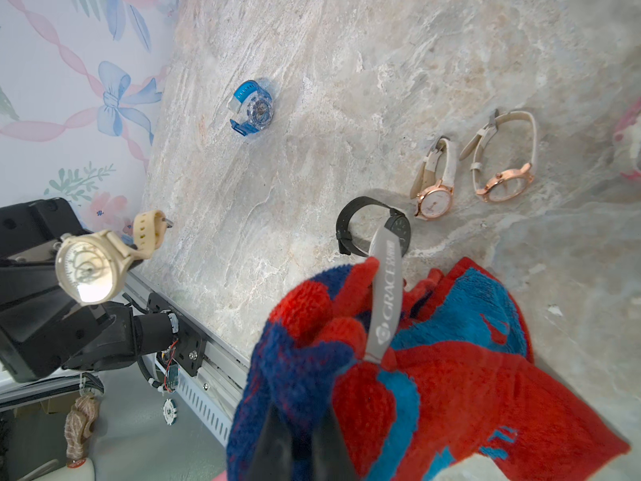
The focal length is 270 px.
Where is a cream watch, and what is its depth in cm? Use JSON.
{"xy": [85, 267], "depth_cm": 13.2}
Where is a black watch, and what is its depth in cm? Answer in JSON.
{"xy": [361, 225], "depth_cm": 29.7}
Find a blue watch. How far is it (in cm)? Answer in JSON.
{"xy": [251, 109], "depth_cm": 36.9}
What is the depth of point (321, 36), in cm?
35.3
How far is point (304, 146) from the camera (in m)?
0.354
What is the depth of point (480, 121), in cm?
23.8
